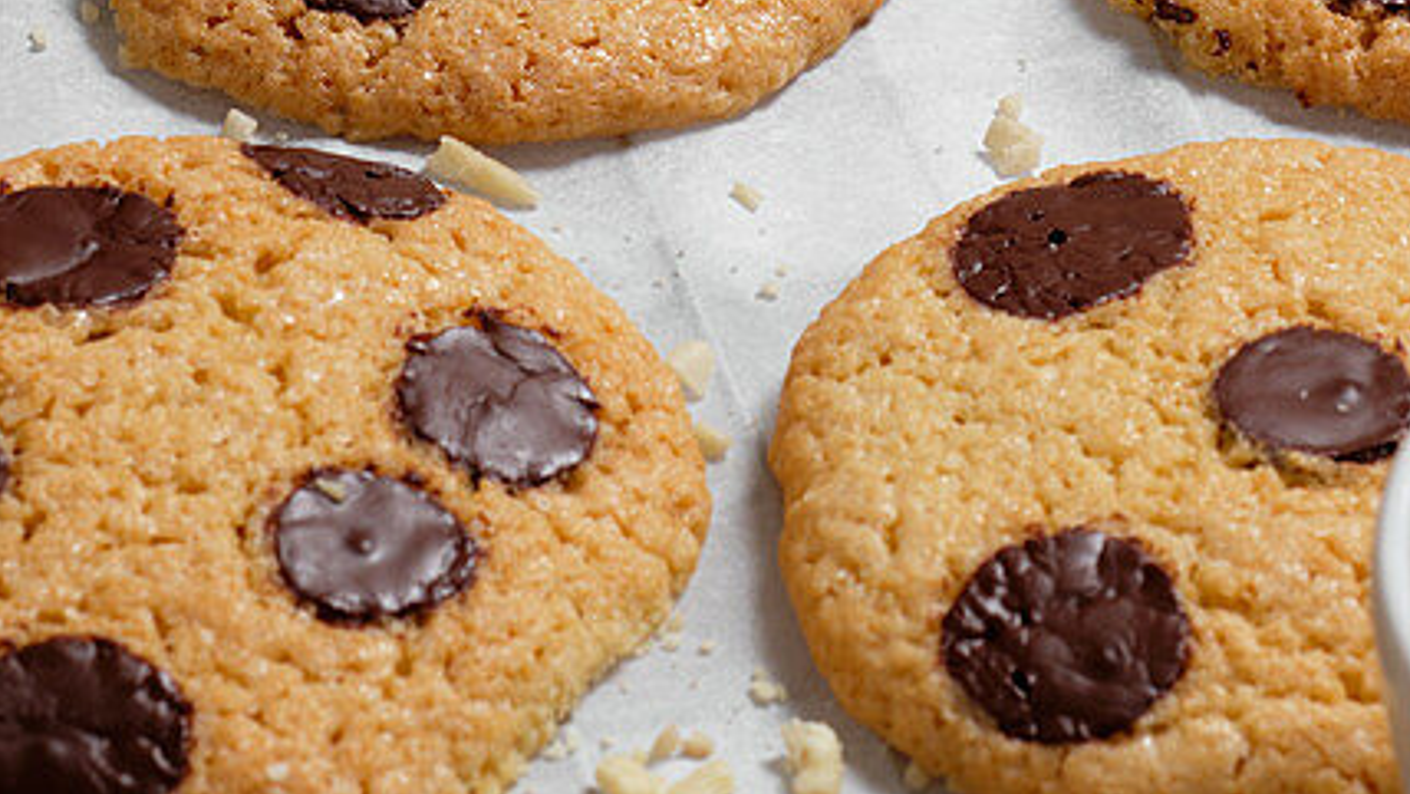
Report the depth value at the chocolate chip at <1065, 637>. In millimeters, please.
463 millimeters
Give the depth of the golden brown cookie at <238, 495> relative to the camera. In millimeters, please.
471 millimeters
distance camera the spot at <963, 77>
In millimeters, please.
531 millimeters
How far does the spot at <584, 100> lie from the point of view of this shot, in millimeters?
514 millimeters
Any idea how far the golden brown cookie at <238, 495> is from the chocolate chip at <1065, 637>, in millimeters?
75 millimeters
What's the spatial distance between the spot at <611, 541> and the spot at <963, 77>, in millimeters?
78 millimeters
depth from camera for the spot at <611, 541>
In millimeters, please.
472 millimeters
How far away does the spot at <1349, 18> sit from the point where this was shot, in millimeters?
524 millimeters
